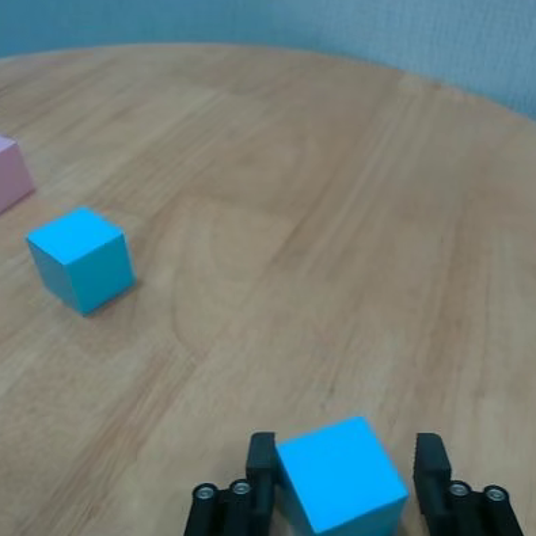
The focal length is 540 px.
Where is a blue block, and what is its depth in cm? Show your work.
Pixel: (80, 250)
Endpoints: (62, 216), (105, 302)
Size in pixels = √((105 - 62)² + (302 - 216)²) = 96 px
True size ≈ 4.3 cm
Depth = focal length · true size / size in pixels = 540 · 4.3 / 96 = 24.2 cm
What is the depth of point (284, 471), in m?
0.158
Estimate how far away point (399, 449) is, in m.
0.197
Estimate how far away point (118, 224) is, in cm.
28.8
